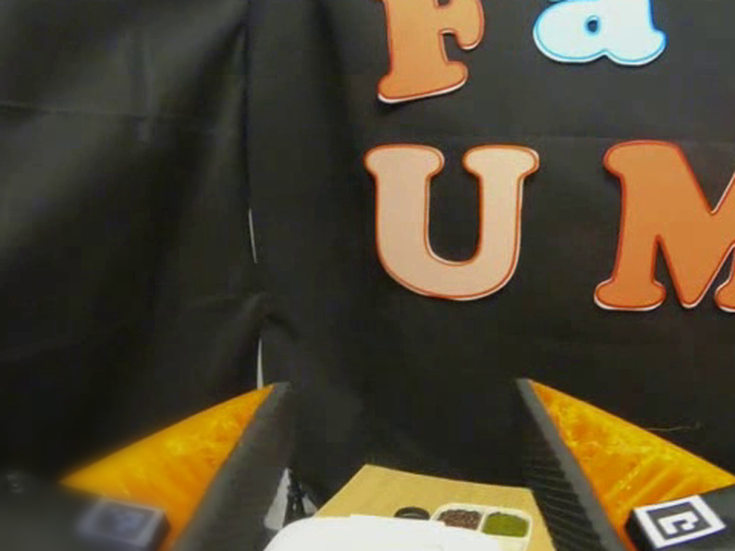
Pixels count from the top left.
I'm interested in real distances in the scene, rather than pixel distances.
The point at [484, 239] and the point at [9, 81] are 0.816 m apart.
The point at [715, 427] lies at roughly 0.634 m from the camera.
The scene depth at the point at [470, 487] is 0.821 m.
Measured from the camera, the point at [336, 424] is 1.126 m away.
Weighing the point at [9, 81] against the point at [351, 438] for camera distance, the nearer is the point at [9, 81].
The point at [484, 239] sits 0.830 m from the camera.
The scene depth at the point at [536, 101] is 0.744 m.
